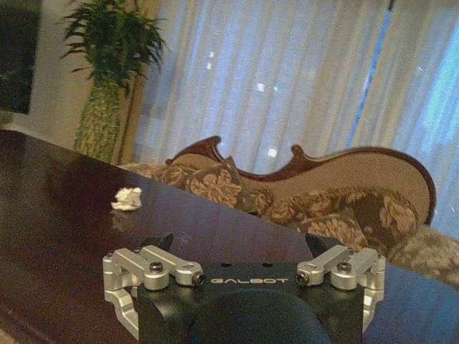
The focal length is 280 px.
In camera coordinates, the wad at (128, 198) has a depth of 45.6 centimeters.
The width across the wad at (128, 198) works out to 4.3 centimeters.
